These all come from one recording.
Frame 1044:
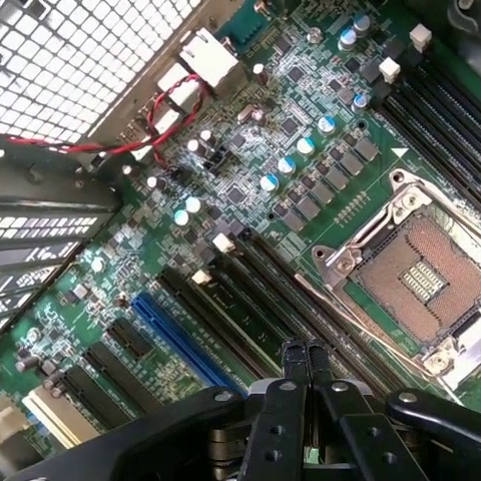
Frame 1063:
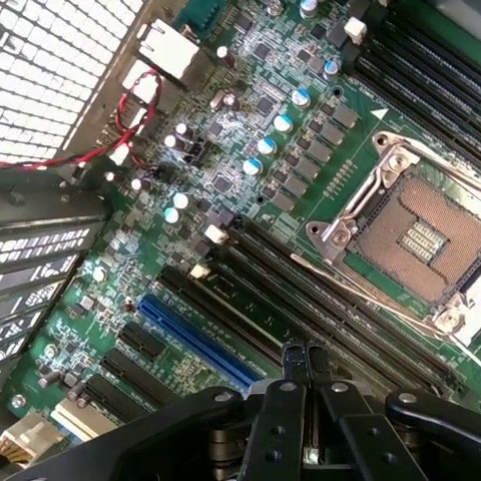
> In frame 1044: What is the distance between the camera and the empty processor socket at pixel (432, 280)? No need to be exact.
Roughly 8 in from the viewpoint.
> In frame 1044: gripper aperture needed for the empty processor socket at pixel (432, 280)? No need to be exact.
The empty processor socket at pixel (432, 280): about 2 in.
